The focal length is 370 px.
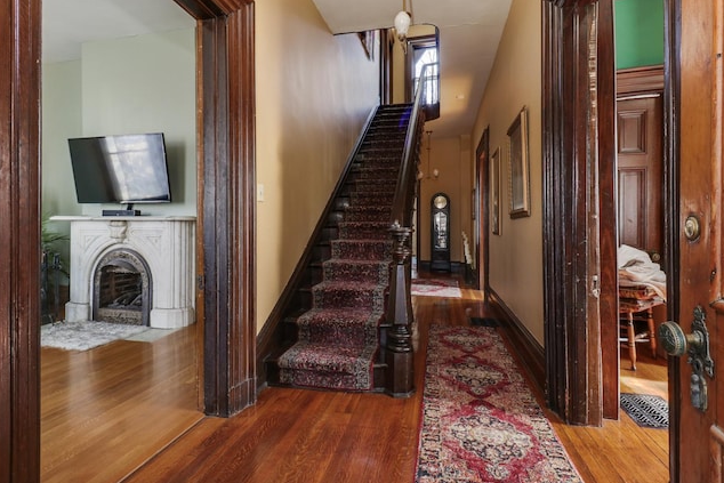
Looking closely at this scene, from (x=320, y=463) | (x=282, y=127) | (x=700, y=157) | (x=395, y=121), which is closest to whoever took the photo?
(x=700, y=157)

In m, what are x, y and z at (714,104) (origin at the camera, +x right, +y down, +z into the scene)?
(0.55, -0.21, 0.58)

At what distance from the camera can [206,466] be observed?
1.60 metres

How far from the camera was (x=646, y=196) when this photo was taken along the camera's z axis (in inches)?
123

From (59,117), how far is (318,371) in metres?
5.32

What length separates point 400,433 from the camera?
185 centimetres

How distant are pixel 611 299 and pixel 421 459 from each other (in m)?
1.29

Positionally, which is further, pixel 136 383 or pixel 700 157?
pixel 136 383

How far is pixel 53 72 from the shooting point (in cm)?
502

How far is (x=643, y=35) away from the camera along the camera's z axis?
3092 mm

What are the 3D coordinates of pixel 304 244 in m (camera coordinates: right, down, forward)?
(-0.52, 0.03, 3.28)

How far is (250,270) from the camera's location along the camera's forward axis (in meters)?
2.22

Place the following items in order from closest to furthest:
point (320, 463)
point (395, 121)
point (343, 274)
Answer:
point (320, 463), point (343, 274), point (395, 121)

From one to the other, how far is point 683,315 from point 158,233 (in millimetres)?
4331

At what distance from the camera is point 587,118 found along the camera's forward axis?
6.27 feet

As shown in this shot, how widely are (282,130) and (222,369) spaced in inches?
67.2

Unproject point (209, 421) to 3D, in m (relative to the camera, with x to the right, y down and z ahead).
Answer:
(-0.83, 0.98, 2.00)

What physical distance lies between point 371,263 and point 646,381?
6.95 ft

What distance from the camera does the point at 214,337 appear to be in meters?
2.08

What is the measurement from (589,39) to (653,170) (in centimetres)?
180

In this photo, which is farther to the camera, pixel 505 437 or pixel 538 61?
pixel 538 61

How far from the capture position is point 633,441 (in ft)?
5.77

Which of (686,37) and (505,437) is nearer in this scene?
(686,37)
